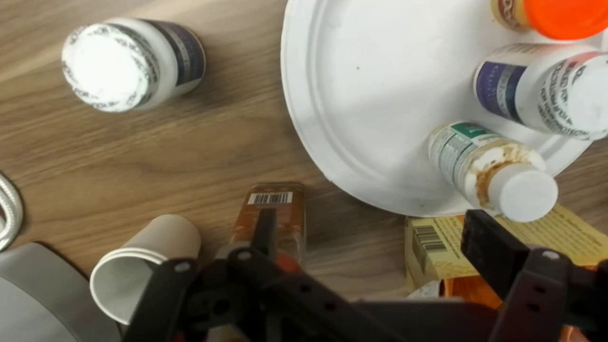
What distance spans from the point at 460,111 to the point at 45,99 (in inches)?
11.58

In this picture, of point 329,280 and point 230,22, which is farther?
point 329,280

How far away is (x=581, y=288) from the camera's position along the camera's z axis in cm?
11.0

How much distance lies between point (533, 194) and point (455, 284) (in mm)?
123

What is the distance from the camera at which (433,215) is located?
0.843 feet

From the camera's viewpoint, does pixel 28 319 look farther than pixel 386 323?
Yes

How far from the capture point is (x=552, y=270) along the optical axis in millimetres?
107

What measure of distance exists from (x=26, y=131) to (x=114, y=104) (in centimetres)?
15.0

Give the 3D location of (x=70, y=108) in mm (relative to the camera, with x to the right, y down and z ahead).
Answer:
(-169, -47, 251)

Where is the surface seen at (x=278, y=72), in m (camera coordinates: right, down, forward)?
(-0.018, -0.069, 0.239)

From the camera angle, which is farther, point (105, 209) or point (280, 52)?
point (105, 209)

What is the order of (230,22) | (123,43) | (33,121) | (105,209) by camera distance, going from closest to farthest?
1. (123,43)
2. (230,22)
3. (33,121)
4. (105,209)

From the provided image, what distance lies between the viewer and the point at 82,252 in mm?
298

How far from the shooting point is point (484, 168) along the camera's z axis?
0.179m

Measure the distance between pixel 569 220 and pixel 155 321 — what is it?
0.857ft

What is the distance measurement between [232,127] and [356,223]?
123mm

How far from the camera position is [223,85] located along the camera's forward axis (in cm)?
24.3

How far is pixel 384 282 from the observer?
0.992ft

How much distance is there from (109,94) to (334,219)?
181mm

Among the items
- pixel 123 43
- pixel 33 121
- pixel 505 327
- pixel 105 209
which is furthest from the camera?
pixel 105 209

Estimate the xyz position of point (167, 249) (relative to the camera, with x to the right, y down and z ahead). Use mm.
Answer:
(-93, 52, 236)

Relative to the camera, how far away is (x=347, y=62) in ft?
0.764

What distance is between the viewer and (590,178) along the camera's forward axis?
0.861 feet
